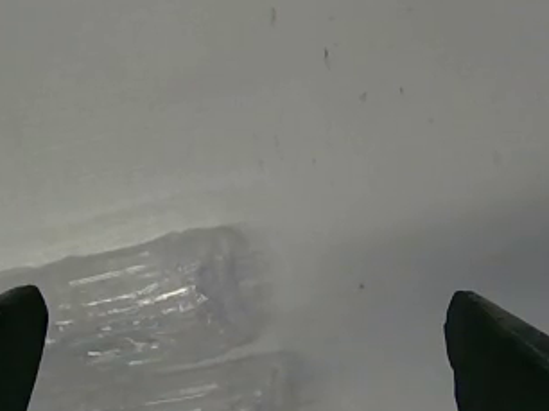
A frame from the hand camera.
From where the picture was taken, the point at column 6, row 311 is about 132 millimeters away.
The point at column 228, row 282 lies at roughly 367 millimeters from the camera.
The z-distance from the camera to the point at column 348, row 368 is 360 millimeters.
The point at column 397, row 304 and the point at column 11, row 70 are 242 millimeters apart.
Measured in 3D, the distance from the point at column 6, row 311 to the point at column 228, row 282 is 237 millimeters.
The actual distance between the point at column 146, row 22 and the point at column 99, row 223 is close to 111 millimeters.
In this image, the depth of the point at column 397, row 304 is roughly 359 millimeters.
